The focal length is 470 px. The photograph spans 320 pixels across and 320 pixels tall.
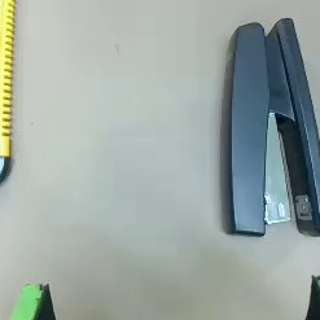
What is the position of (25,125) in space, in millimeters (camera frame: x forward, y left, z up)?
(248, 74, 19)

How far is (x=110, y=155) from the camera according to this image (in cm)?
25.1

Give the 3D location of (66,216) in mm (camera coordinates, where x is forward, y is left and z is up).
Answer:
(244, 50, -30)

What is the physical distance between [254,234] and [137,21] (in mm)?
137

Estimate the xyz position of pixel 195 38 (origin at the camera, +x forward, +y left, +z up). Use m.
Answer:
(0.267, -0.021, 0.071)

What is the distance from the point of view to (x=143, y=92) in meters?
0.259

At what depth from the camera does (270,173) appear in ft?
0.785

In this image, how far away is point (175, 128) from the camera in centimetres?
25.8

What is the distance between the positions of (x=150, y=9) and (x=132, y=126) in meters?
0.072

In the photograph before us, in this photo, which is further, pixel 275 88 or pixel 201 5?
pixel 201 5

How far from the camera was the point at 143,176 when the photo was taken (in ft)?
0.827

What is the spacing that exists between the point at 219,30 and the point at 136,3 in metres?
0.052

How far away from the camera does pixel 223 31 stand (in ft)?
0.885

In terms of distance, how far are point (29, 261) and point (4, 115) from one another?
0.079 m

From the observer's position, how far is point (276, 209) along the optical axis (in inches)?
9.40

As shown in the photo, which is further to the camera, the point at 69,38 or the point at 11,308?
the point at 69,38

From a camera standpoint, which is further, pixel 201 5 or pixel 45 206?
pixel 201 5

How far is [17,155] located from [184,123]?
94 mm

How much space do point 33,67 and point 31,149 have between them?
1.83 inches

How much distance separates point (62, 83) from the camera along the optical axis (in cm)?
25.3

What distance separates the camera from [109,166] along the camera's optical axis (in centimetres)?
25.1
